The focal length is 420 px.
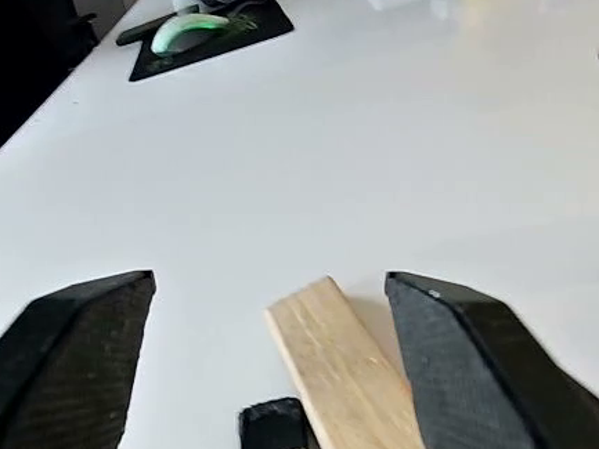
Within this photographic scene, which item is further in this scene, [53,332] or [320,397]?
[320,397]

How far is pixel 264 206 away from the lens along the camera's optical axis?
281 millimetres

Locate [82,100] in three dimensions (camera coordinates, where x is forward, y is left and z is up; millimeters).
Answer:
(587, 309, 177)

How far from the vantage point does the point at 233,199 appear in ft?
0.97

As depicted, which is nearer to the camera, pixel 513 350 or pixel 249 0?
pixel 513 350

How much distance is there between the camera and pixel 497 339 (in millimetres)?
64

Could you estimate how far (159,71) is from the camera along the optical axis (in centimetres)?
58.3

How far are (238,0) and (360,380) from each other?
77.7 centimetres

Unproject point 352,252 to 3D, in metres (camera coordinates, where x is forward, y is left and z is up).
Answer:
(0.230, -0.028, -0.015)

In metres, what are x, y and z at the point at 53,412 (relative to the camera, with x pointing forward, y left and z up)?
(0.055, 0.035, -0.027)

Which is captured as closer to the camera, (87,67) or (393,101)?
(393,101)

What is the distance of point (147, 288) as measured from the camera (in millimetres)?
95

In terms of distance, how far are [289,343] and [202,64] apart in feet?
1.58

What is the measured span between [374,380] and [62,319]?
11.7 centimetres

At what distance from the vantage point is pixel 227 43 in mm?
599

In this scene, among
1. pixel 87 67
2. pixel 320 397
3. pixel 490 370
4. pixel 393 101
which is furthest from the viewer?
pixel 87 67

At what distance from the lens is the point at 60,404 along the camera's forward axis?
0.06 metres

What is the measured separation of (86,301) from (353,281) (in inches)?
6.27

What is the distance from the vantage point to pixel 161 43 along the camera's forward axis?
2.056 feet

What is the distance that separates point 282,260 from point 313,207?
0.05 meters

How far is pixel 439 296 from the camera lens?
76 millimetres

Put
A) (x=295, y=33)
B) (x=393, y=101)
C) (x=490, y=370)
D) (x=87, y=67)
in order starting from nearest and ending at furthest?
1. (x=490, y=370)
2. (x=393, y=101)
3. (x=295, y=33)
4. (x=87, y=67)
